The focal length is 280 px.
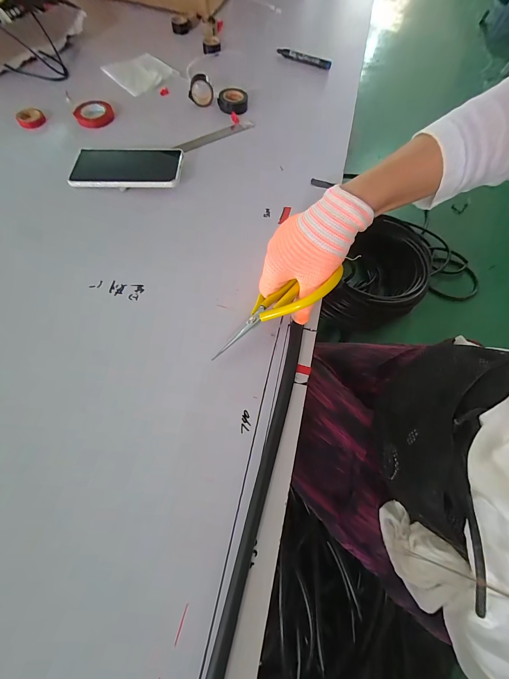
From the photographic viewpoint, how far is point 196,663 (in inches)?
9.81

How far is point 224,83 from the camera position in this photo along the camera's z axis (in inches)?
22.84

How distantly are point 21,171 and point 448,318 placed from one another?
1756 mm

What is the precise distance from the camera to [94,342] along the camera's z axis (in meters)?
0.553

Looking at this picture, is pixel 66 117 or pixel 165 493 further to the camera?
pixel 66 117

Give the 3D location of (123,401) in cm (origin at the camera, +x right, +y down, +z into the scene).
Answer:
(-25.0, 11.8, 52.9)

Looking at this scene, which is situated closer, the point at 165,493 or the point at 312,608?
the point at 165,493

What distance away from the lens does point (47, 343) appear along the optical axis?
521 mm

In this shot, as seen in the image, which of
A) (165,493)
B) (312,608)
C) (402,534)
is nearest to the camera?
(402,534)

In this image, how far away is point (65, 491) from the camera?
40.8 cm

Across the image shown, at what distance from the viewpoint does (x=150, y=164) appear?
0.409 m

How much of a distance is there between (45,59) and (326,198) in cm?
69.5

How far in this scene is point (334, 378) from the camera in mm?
416

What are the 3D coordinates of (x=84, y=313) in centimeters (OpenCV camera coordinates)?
(-33.8, -5.3, 55.3)

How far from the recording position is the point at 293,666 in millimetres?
523

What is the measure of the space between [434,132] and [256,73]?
21.87 inches

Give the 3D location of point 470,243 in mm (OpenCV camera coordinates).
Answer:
(989, -442, 1273)

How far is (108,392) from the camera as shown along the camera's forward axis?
0.529 metres

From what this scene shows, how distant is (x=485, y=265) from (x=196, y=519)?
63.69 inches

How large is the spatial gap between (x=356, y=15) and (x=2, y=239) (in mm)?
1120

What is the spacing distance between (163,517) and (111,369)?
28.7cm

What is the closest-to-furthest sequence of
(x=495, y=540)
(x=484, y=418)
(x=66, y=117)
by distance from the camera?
(x=495, y=540)
(x=484, y=418)
(x=66, y=117)

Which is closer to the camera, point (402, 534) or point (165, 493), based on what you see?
point (402, 534)
